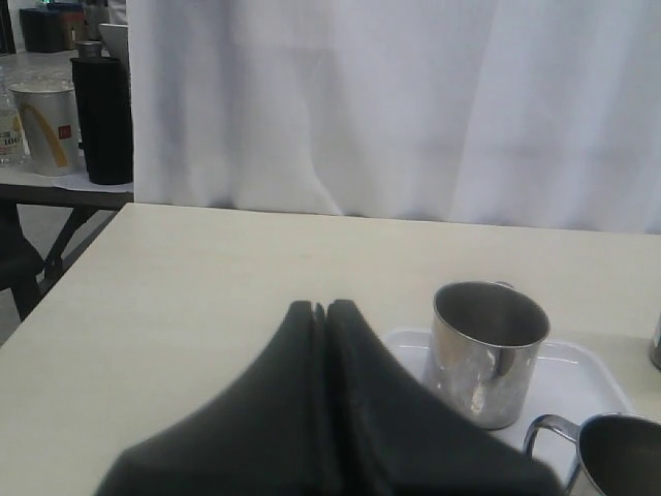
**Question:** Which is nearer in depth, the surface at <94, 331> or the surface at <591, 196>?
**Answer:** The surface at <94, 331> is the nearer one.

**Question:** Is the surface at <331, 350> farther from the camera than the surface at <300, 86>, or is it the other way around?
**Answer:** Probably the surface at <300, 86>.

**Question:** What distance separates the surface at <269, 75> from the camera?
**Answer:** Somewhere near 615 millimetres.

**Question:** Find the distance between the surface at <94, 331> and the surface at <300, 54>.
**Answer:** I get 374 millimetres.

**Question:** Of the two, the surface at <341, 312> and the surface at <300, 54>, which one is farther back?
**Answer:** The surface at <300, 54> is farther.

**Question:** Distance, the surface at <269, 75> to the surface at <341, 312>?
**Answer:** About 548 millimetres apart.

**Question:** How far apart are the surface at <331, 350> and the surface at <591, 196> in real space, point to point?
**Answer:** approx 702 millimetres

